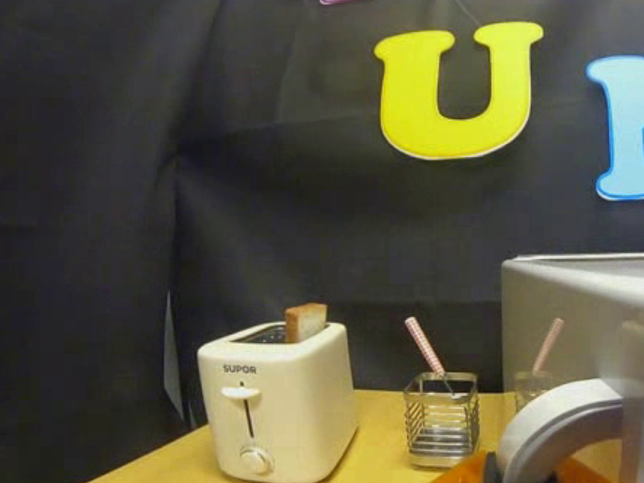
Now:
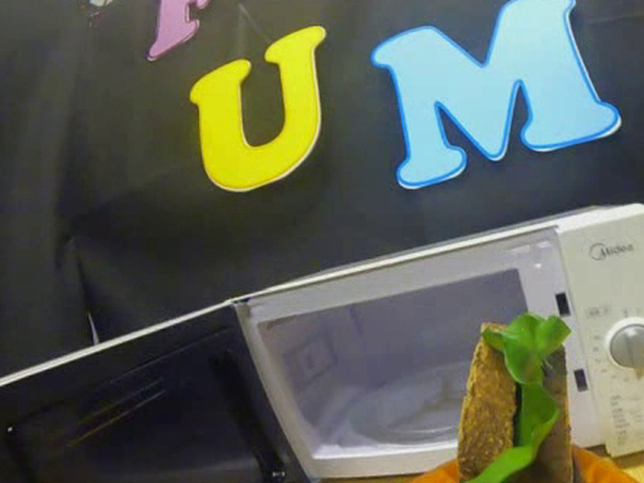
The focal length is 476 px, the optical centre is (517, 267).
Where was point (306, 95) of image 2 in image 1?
[516, 85]
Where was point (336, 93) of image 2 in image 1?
[542, 92]
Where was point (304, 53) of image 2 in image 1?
[519, 45]
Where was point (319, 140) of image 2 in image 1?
[522, 131]
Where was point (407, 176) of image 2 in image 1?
[606, 187]
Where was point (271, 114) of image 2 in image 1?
[473, 92]
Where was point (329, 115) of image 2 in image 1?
[534, 111]
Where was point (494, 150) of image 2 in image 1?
out of view
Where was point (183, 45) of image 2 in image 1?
[367, 0]
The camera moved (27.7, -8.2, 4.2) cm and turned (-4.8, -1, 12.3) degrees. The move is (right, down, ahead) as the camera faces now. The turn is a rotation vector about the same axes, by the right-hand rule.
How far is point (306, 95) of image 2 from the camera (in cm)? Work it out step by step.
Match in image 1: (516, 85)
Lens distortion: too large to triangulate
Estimated depth ≈ 68.7 cm
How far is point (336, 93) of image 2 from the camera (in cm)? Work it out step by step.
Match in image 1: (542, 92)
Lens distortion: too large to triangulate
Estimated depth ≈ 68.6 cm
